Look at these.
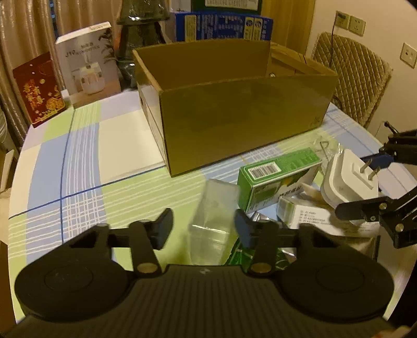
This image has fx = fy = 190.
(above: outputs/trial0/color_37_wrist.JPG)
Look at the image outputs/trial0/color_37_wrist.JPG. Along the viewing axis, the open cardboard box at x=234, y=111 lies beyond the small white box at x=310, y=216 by 89 mm.
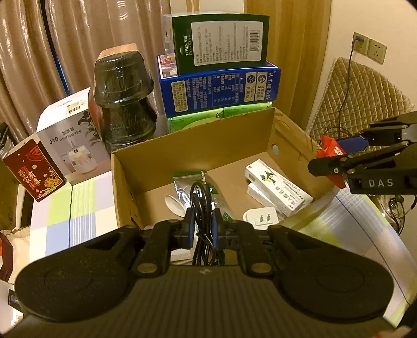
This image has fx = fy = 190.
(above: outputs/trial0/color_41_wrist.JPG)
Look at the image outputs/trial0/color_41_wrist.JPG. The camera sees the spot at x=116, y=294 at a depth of 44 mm.
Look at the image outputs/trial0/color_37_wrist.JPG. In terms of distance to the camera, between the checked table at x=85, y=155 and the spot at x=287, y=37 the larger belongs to the spot at x=287, y=37.
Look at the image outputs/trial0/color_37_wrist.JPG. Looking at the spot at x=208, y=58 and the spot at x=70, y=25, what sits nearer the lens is the spot at x=208, y=58.
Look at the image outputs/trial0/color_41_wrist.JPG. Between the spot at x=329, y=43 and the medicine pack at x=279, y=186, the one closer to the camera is the medicine pack at x=279, y=186.
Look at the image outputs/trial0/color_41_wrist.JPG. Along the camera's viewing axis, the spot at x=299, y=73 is 727 mm out.
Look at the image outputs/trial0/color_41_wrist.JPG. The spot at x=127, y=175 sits 344 mm from the camera.
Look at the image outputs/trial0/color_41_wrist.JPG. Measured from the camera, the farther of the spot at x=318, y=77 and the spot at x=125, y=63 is the spot at x=318, y=77.
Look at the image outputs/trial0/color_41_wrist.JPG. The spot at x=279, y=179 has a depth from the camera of 345 mm.
